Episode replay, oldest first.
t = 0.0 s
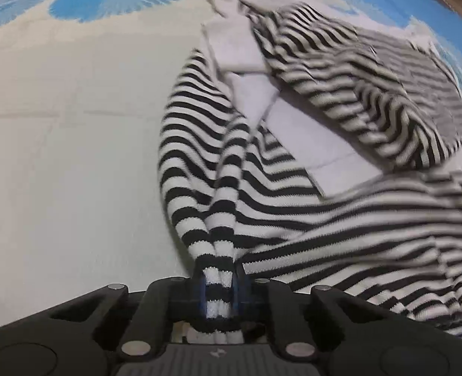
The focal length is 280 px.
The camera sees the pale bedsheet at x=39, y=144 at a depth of 220 mm.
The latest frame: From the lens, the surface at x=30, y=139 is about 221 mm away.
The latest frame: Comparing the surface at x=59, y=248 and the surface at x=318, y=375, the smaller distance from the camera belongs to the surface at x=318, y=375.
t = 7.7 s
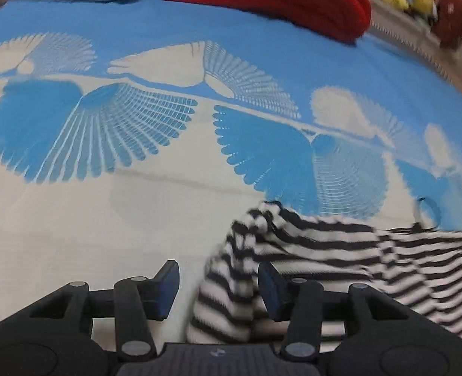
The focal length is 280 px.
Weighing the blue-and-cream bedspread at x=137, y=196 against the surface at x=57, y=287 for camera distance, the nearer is the surface at x=57, y=287.
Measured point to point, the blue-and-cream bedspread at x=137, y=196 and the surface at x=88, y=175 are 55 mm apart.
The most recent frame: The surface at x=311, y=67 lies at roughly 519 mm from the camera.
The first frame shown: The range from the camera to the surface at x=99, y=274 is 178 mm.
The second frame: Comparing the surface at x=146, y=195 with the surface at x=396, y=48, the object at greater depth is the surface at x=396, y=48.
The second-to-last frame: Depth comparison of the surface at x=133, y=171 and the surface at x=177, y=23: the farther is the surface at x=177, y=23.
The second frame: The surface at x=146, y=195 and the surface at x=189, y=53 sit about 273 mm from each other.
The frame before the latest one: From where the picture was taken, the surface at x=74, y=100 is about 249 mm away.
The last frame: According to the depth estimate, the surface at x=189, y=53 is 412 mm from the camera.
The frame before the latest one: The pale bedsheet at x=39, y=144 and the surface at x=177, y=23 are 241 mm apart.
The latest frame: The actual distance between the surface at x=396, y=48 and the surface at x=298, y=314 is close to 1245 mm.
